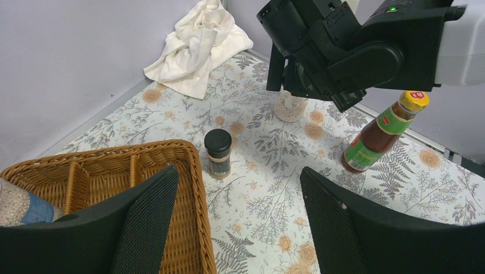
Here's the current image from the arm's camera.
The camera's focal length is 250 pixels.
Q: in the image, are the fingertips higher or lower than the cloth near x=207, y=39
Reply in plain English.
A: The fingertips are lower in the image.
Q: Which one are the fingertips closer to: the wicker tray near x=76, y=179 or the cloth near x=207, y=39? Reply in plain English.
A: The nearer one: the wicker tray.
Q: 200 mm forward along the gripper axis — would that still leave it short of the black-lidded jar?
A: no
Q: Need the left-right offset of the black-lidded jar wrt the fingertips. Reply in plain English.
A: Roughly 36 mm left for the black-lidded jar.
